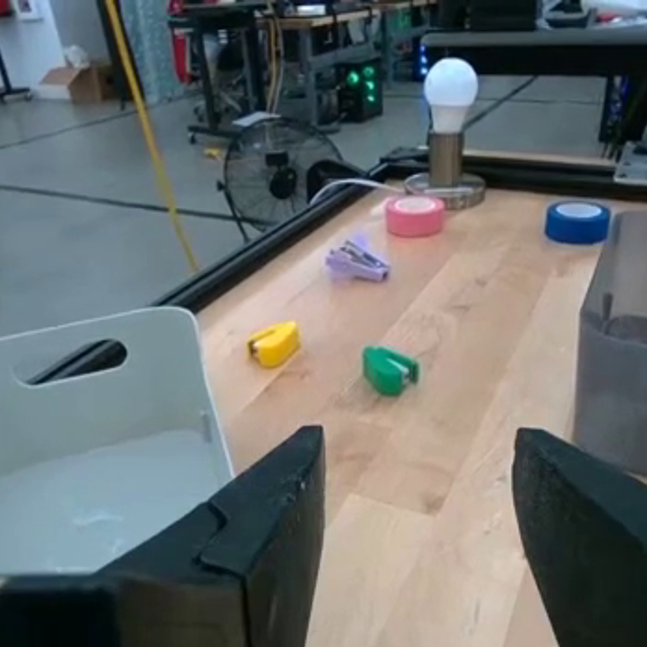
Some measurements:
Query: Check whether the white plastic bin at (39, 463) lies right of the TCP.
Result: No
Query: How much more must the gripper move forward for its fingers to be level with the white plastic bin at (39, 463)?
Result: Roughly 19.6 centimeters
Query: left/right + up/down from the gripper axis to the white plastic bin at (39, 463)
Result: Left by 19.1 centimeters, down by 12.5 centimeters
